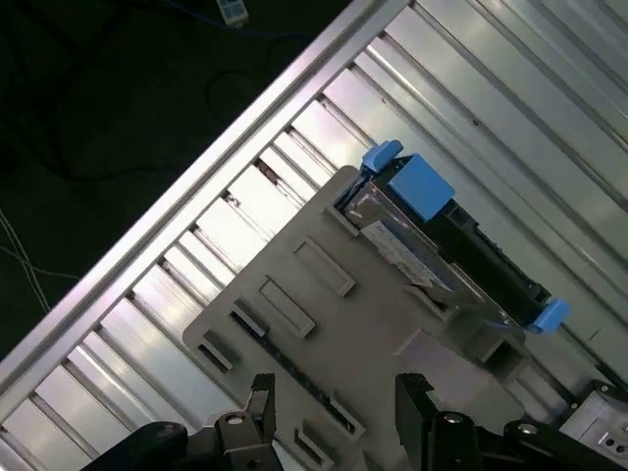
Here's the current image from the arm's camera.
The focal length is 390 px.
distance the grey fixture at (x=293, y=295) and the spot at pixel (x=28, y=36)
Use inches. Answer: ~53.2 in
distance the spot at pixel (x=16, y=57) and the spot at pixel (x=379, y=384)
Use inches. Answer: ~48.9 in
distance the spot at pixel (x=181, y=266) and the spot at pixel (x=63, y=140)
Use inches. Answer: ~43.4 in
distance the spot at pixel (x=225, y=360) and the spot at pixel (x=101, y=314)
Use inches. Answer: ~4.8 in
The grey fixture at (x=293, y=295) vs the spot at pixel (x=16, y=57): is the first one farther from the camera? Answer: no
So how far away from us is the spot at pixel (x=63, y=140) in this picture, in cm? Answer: The camera is 117.4 cm from the spot at pixel (x=63, y=140).
